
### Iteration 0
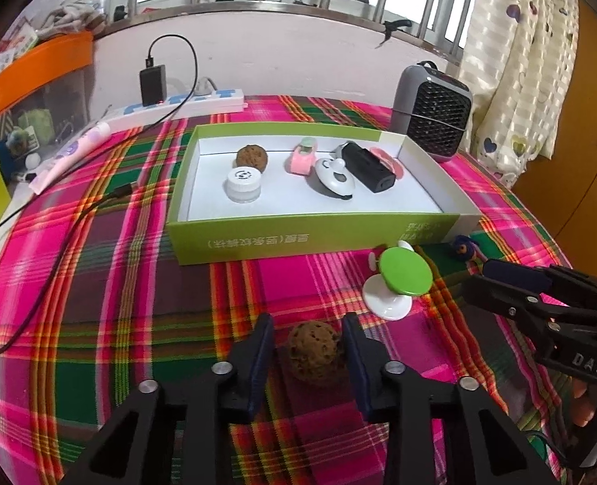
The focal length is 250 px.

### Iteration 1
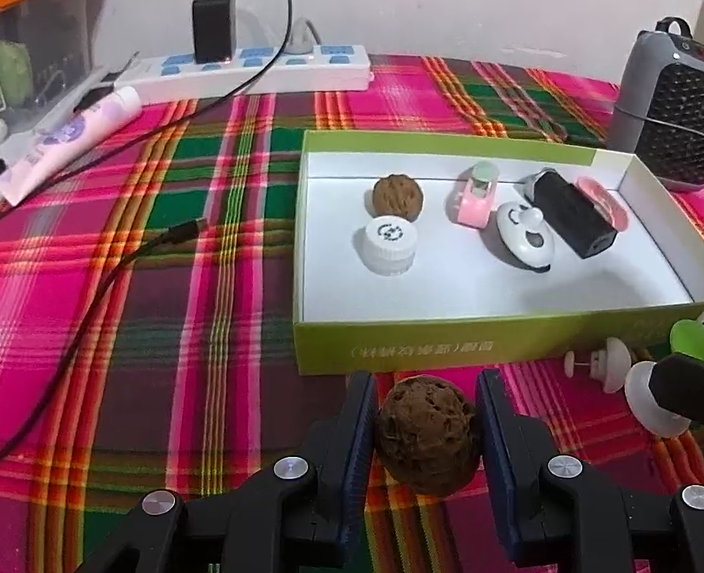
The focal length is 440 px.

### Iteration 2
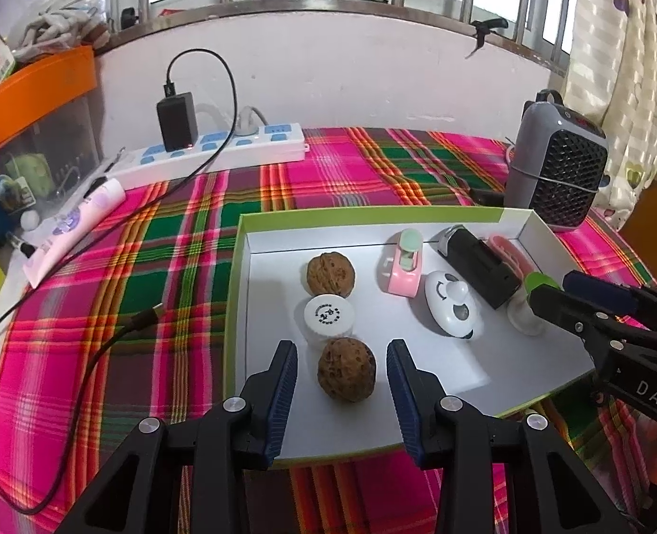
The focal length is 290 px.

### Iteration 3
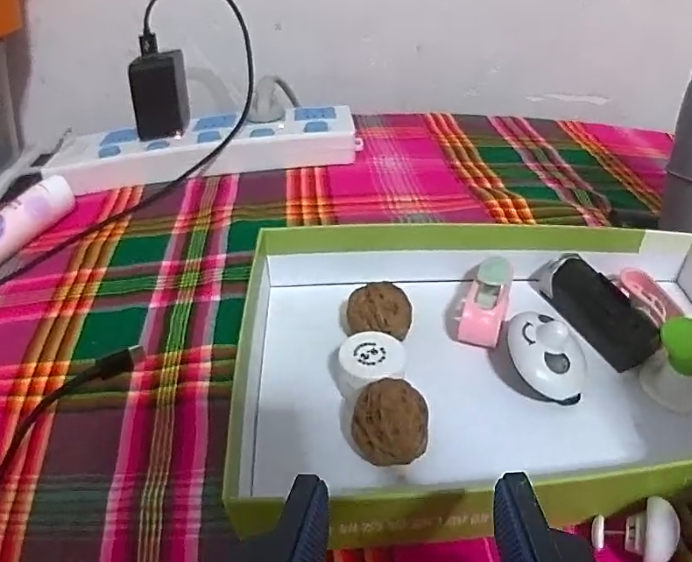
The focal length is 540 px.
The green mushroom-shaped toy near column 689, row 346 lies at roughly 19.4 cm from the camera.
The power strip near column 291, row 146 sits 39.4 cm from the camera.
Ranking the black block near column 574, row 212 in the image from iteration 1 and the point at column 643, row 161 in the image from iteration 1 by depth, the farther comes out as the point at column 643, row 161 in the image from iteration 1.
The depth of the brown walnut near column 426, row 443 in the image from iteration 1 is 9.5 cm.
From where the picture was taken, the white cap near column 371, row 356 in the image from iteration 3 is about 20.8 cm away.
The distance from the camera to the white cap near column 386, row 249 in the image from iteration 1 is 21.2 cm.
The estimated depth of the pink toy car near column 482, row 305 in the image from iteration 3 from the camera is 23.4 cm.
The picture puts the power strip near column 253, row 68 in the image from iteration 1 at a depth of 36.5 cm.
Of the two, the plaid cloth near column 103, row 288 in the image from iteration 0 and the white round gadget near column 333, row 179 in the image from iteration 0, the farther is the white round gadget.
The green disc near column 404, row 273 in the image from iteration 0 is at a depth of 12.4 cm.
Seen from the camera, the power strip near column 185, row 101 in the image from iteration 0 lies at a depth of 31.0 cm.
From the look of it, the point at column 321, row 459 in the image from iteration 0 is 8.1 cm from the camera.
